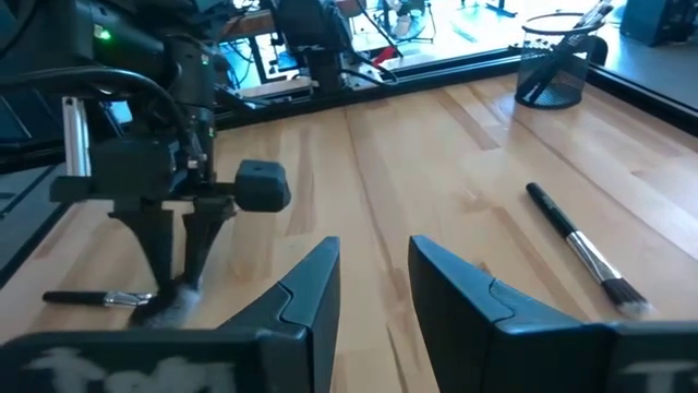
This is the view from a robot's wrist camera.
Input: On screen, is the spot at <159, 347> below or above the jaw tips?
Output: below
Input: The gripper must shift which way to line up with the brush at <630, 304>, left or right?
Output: right
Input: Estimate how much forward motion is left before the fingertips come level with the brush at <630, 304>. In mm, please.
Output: 94mm
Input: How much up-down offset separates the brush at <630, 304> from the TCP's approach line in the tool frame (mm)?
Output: down: 92mm
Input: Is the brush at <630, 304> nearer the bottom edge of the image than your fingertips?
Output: yes
